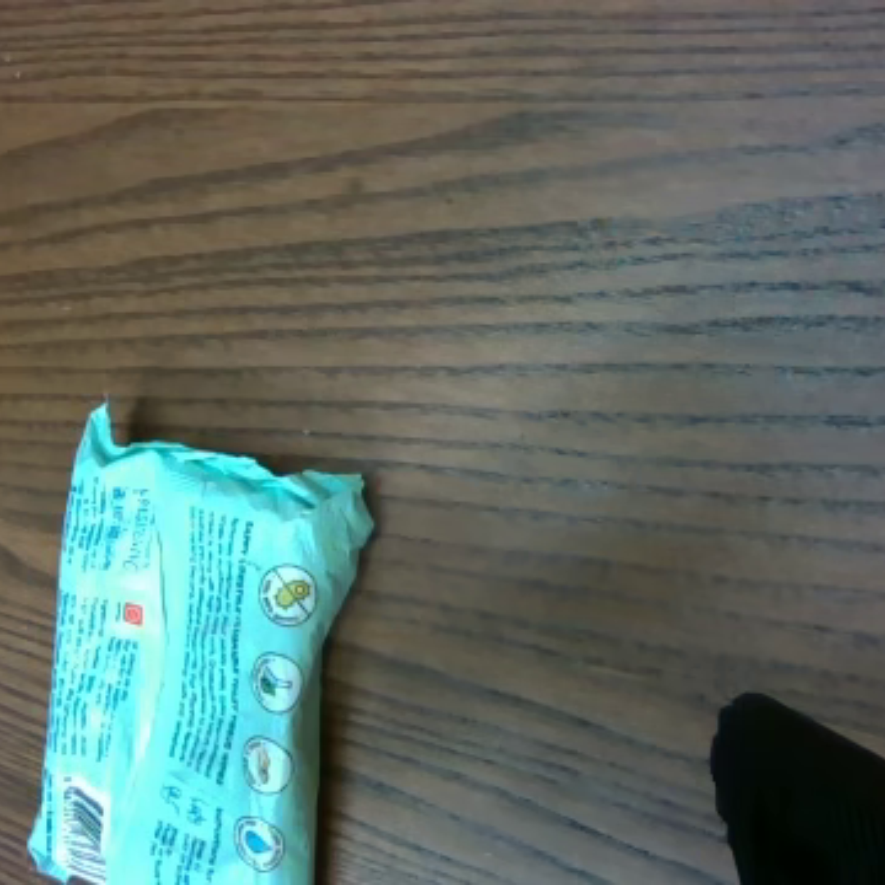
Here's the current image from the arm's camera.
(1) Would turning the camera left swing it toward or away from the barcode?
Solution: toward
(2) Suppose the barcode gets bumped leftward in the photo. Does that move it toward the centre?
Solution: no
(3) Sweeping upward from the bottom border of the picture, would the green packet at (x=207, y=561) be reached after the barcode?
Solution: yes
